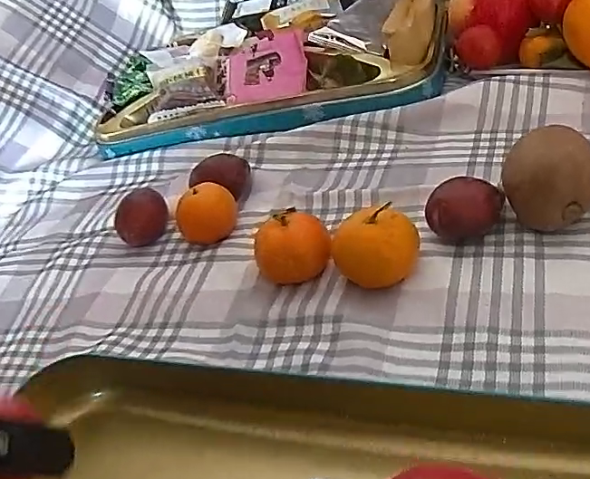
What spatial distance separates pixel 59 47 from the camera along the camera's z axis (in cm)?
61.9

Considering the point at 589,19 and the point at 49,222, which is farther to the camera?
the point at 49,222

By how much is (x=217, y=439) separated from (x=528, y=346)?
148 millimetres

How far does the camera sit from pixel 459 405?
9.44 inches

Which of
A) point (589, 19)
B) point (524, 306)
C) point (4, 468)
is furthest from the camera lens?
point (589, 19)

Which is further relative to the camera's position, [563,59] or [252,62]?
[252,62]

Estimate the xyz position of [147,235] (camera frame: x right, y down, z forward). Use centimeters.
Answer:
(-9.8, -0.4, 44.4)

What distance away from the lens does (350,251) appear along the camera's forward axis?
34.2 centimetres

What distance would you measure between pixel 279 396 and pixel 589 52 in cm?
33.7

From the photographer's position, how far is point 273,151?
490 millimetres

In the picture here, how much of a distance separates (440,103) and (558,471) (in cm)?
30.5

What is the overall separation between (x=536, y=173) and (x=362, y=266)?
102 mm

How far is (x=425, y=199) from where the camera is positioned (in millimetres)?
399

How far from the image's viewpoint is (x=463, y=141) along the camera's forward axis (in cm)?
44.8

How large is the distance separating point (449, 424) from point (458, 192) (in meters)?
0.14

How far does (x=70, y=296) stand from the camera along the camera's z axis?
43.3 centimetres

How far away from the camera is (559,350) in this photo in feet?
0.93

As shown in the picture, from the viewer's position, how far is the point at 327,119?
0.50 meters

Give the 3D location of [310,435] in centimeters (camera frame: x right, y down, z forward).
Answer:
(0.5, 8.2, 28.1)

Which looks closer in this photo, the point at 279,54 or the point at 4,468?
the point at 4,468

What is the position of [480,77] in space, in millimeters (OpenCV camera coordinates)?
(138, -127, 499)

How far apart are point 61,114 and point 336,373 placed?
421 millimetres

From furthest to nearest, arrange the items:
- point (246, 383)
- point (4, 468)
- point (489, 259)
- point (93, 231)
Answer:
point (93, 231) > point (489, 259) > point (246, 383) > point (4, 468)
